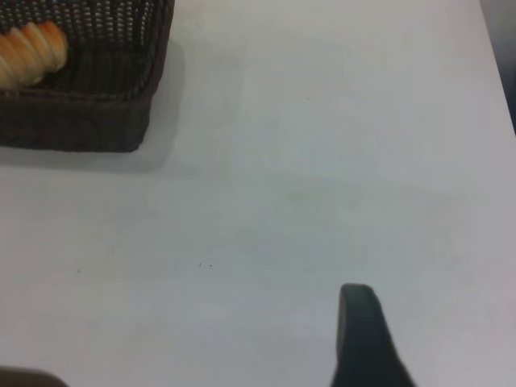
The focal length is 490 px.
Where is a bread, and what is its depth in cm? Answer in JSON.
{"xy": [33, 52], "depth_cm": 47.7}
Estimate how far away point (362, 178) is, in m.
0.516
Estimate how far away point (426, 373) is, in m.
0.420
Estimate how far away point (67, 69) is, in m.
0.550
